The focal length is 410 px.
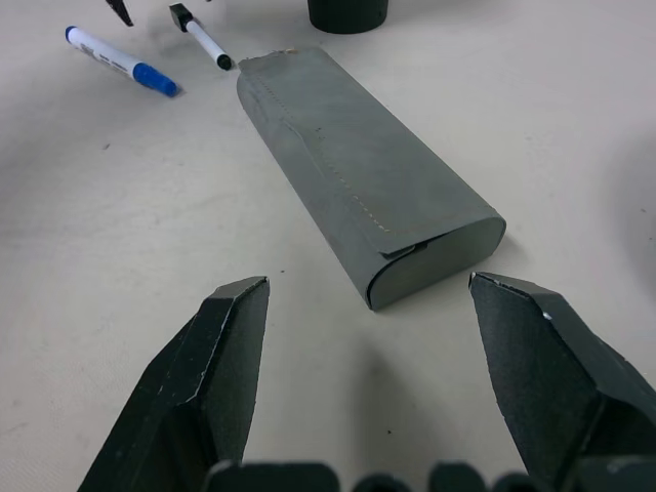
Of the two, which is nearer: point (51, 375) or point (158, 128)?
point (51, 375)

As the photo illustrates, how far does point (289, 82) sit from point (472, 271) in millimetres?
132

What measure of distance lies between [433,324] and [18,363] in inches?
6.11

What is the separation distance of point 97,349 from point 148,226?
62 mm

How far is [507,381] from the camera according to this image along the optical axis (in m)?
0.085

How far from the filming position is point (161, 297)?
164 millimetres

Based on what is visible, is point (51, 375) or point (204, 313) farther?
point (51, 375)

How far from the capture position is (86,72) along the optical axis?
0.965ft

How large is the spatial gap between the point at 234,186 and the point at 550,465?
17.4 centimetres

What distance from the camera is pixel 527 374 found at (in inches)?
3.03

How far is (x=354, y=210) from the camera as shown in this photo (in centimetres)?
14.6

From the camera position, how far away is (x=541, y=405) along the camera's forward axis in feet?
0.235

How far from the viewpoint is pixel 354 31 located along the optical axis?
0.305m

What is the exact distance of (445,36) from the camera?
294 mm

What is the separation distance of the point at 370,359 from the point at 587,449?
0.083 meters

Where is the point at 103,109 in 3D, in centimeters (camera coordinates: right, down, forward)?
(-14.2, -8.9, 26.1)

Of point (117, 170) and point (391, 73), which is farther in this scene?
point (391, 73)

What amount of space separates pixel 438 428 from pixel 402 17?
12.24 inches

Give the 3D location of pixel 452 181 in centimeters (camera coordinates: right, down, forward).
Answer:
(5.0, -2.5, 15.6)

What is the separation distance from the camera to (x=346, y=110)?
190 mm

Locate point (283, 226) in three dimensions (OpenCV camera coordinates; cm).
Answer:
(-1.8, -0.9, 18.5)

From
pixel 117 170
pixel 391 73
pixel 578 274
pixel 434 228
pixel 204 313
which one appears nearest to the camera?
pixel 204 313

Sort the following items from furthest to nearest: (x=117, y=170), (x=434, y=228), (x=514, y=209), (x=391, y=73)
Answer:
(x=391, y=73) → (x=117, y=170) → (x=514, y=209) → (x=434, y=228)
